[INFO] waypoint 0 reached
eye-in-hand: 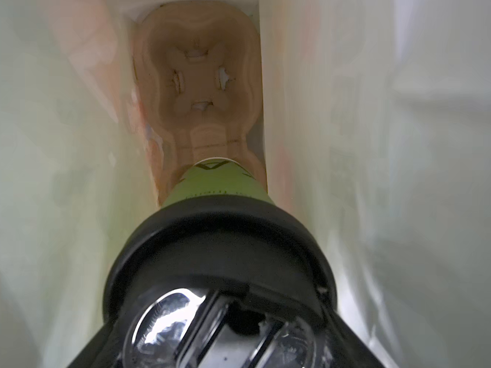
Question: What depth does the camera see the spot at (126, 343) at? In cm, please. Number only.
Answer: 6.7

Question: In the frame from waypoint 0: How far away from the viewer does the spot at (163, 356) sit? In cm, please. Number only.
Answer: 7.0

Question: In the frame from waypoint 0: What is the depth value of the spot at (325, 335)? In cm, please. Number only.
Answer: 7.3

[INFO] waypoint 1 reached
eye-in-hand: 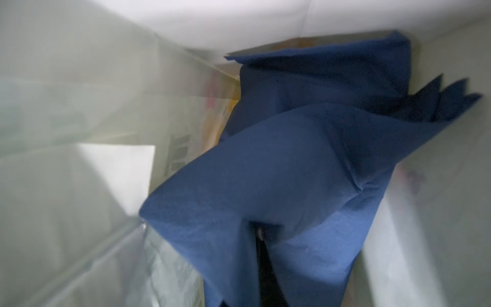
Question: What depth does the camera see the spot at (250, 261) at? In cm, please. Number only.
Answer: 8.0

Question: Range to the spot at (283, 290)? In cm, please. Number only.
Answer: 12.5

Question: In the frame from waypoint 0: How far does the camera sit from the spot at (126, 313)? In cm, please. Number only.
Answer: 6.5

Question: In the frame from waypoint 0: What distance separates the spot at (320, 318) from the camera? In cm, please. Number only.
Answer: 7.2

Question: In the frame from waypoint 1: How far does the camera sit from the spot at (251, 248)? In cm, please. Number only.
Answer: 8.4

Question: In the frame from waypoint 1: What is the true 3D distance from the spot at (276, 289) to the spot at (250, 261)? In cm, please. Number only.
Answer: 1.9

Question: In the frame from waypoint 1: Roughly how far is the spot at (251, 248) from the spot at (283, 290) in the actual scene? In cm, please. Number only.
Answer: 6.9

